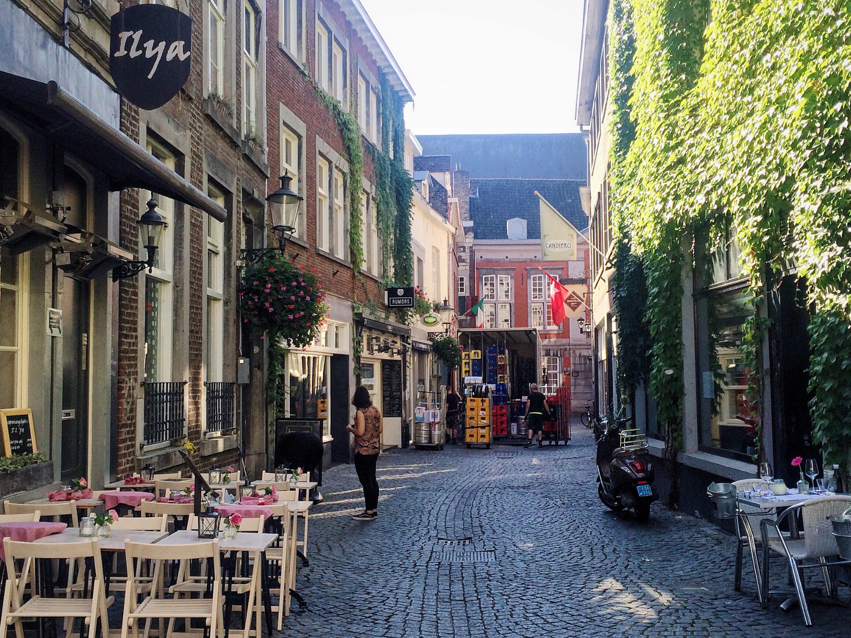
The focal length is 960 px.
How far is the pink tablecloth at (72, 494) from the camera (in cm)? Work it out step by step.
Edge pixels: (47, 496), (92, 493)
Physical size: about 33.1 cm
Apparent size = sqrt((92 - 47)^2 + (496 - 493)^2) = 45 px
Depth = focal length * physical size / apparent size = 960 * 33.1 / 45 = 706.1 cm
